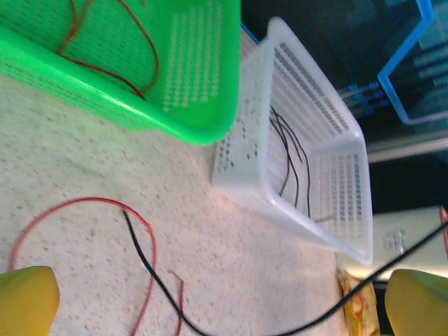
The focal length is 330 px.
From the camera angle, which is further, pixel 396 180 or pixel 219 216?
pixel 396 180

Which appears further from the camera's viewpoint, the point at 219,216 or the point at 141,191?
the point at 219,216

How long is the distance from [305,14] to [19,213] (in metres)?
0.54

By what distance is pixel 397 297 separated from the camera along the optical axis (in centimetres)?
8.9

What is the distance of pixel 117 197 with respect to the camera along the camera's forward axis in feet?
1.04

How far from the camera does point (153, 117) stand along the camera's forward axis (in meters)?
0.24

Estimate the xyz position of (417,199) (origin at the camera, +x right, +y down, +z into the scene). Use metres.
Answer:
(0.489, 0.081, 0.850)

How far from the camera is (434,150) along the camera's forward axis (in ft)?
2.83

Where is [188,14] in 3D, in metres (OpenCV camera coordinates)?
(-0.042, -0.184, 0.394)

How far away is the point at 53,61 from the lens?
0.612 feet

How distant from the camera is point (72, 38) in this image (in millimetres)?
300

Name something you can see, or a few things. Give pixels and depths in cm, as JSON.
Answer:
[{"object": "table", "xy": [45, 147], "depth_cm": 27.2}, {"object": "white basket", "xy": [318, 207], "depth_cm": 62.4}]

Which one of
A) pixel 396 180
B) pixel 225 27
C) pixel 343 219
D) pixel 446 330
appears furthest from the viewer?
pixel 396 180

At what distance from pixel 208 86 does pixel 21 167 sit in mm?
187

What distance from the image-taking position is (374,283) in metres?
0.73

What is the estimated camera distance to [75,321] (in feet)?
0.87

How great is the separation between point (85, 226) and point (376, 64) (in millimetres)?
632
